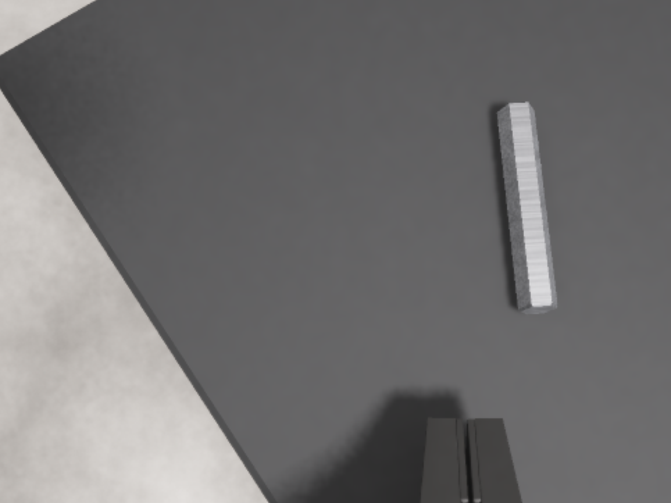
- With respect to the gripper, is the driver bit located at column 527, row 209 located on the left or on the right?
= right
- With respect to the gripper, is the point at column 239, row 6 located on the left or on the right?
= left
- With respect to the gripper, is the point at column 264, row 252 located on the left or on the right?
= left
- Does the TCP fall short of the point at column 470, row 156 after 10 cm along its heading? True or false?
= False.
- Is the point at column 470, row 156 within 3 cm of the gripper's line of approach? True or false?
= False.
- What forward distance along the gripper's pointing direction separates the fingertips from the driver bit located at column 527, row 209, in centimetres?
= 5
